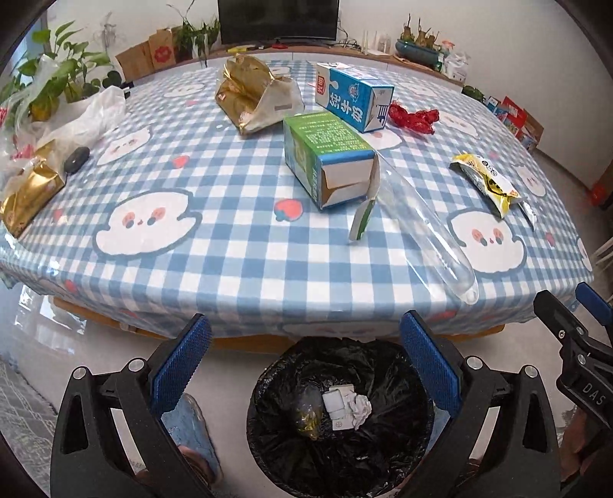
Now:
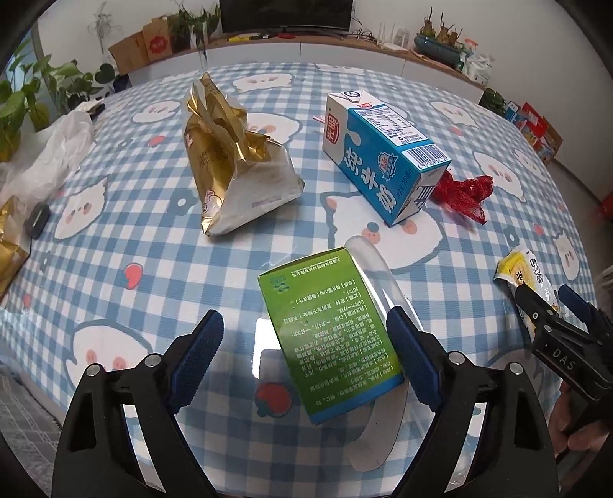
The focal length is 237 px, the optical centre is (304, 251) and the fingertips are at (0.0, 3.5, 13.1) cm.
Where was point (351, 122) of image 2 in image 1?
[332, 76]
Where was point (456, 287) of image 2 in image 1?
[416, 164]
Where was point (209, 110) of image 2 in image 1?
[245, 66]
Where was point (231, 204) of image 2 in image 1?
[261, 106]
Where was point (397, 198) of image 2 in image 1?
[362, 109]
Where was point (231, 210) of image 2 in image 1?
[261, 110]
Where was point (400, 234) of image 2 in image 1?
[370, 137]
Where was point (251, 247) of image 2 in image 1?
[271, 139]
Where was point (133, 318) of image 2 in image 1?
[179, 181]
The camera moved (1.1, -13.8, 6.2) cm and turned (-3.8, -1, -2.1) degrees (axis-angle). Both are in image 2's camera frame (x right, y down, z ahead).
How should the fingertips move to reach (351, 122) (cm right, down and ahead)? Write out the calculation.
In image 1: (332, 76)
Lens distortion: too large to triangulate
Depth ≈ 16.2 cm
Right of the camera ≈ 3.7 cm
Down from the camera ≈ -10.0 cm
Offset = (right, down, depth) − fingertips = (3.7, -10.0, 16.2) − (0.0, 3.5, 13.1) = (3.7, -13.5, 3.1) cm
Between the fingers? no
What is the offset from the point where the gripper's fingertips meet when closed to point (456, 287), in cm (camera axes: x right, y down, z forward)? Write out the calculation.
In image 1: (416, 164)
Lens distortion: too large to triangulate
Depth ≈ 16.2 cm
Right of the camera ≈ 12.4 cm
Down from the camera ≈ 2.9 cm
Offset = (right, down, depth) − fingertips = (12.4, 2.9, 16.2) − (0.0, 3.5, 13.1) = (12.4, -0.6, 3.1) cm
Between the fingers? no
